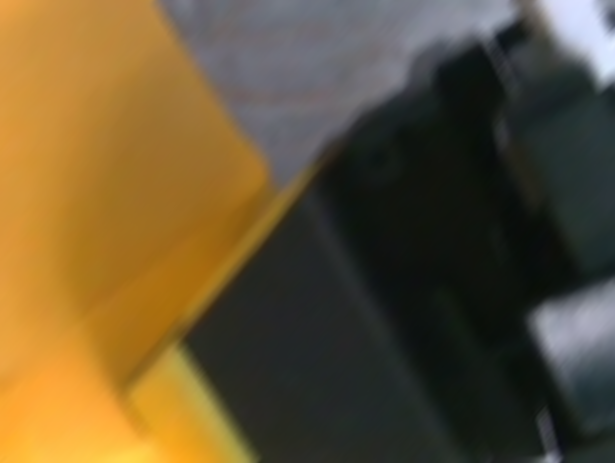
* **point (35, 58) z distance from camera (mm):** 176
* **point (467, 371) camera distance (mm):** 133
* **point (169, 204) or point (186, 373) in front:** point (186, 373)
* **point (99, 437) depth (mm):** 163
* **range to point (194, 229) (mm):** 188
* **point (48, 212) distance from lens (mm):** 169
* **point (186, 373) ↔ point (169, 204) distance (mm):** 60
